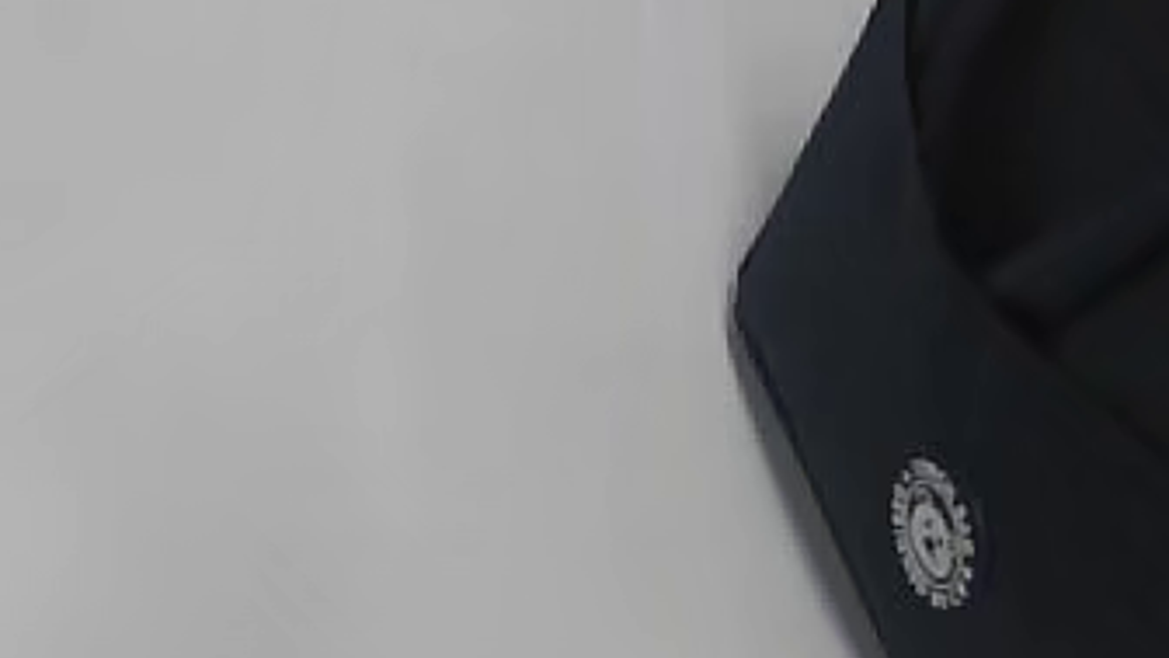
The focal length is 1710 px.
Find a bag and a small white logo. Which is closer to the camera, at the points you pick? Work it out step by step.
Bag: at (1146, 311), depth ≈ 31.6 cm
Small white logo: at (937, 541), depth ≈ 38.3 cm
Comparison: 31.6 < 38.3
Closer: bag
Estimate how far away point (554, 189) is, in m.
0.562
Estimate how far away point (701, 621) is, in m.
0.437
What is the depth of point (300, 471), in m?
0.474
